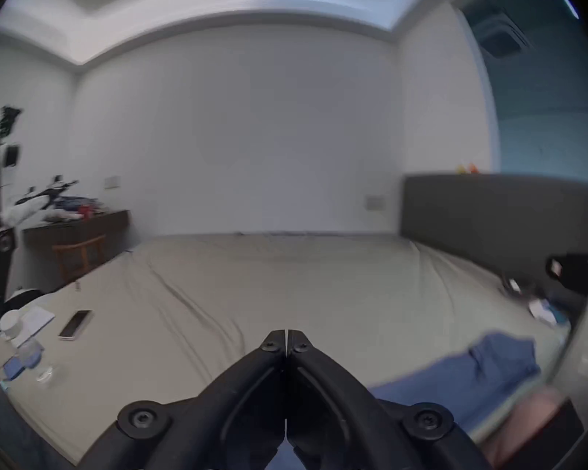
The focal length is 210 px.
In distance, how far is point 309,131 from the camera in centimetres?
139.9

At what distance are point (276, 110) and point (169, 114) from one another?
85.3cm

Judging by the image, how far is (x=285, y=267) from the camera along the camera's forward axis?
2.997 ft

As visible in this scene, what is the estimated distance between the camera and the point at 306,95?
133.8 cm

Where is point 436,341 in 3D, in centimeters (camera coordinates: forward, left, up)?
(38.7, -35.1, -25.5)

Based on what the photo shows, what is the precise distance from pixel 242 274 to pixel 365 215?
1.096 metres

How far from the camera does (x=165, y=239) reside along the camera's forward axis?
1.454 m

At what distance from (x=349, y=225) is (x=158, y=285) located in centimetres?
132.0

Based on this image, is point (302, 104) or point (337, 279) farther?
point (302, 104)

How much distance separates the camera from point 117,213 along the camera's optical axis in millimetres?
1170

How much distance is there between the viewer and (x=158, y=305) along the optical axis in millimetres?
555

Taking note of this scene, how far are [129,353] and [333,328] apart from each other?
510 millimetres

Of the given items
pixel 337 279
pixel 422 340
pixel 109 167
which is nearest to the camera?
pixel 422 340

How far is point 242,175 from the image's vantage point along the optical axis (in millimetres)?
1425

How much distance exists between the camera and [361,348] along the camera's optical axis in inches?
16.00

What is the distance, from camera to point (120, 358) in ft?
1.008

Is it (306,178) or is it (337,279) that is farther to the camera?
(306,178)

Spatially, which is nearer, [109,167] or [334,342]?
[334,342]

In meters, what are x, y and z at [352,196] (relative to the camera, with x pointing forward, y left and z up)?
(1.516, -0.444, 0.290)

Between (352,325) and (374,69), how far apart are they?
6.175 feet

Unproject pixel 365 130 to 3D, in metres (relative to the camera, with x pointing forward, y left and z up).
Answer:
(1.418, -0.551, 0.808)

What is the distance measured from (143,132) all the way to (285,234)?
4.770 ft

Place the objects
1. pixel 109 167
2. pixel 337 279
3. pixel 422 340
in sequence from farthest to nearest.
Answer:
pixel 109 167 > pixel 337 279 > pixel 422 340
